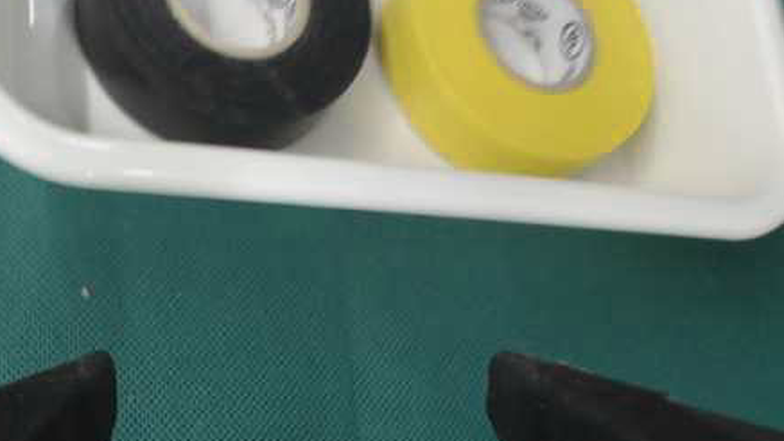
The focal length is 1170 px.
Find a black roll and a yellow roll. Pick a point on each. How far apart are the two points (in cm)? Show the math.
Black roll: at (131, 27), depth ~ 26.5 cm
Yellow roll: at (436, 58), depth ~ 29.3 cm
Difference in the image plane ~ 7.4 cm
Depth difference = 29.3 - 26.5 = 2.8 cm
Total distance = sqrt(difference in the image plane**2 + depth difference**2) = sqrt(7.4**2 + 2.8**2) = 7.9 cm
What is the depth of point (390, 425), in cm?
28.1
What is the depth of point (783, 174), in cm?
29.5
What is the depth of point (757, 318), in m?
0.332
